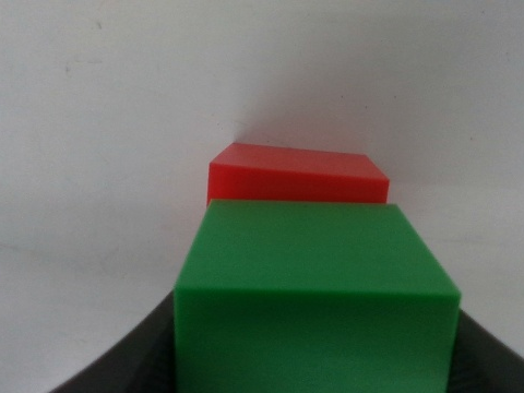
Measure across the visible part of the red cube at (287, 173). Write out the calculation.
Actual size ≈ 5.9 cm
Edges: (209, 173), (382, 173)
Size in pixels = 382 − 209 = 173 px
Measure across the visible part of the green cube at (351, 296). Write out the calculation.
Actual size ≈ 5.6 cm
Edges: (175, 296), (460, 296)
Size in pixels = 460 − 175 = 285 px
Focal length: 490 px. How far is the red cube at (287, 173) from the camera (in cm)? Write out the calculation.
Distance from the camera = focal length × actual size ÷ size in pixels = 490 × 5.9 ÷ 173 = 16.7 cm
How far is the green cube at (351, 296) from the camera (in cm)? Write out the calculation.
Distance from the camera = focal length × actual size ÷ size in pixels = 490 × 5.6 ÷ 285 = 9.6 cm
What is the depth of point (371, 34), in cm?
16.9
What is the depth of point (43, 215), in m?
0.191
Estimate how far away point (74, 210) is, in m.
0.190
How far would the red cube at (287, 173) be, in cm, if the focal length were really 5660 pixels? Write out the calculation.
Distance from the camera = focal length × actual size ÷ size in pixels = 5660 × 5.9 ÷ 173 = 193.0 cm
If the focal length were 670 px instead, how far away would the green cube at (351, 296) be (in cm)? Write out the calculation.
Distance from the camera = focal length × actual size ÷ size in pixels = 670 × 5.6 ÷ 285 = 13.2 cm
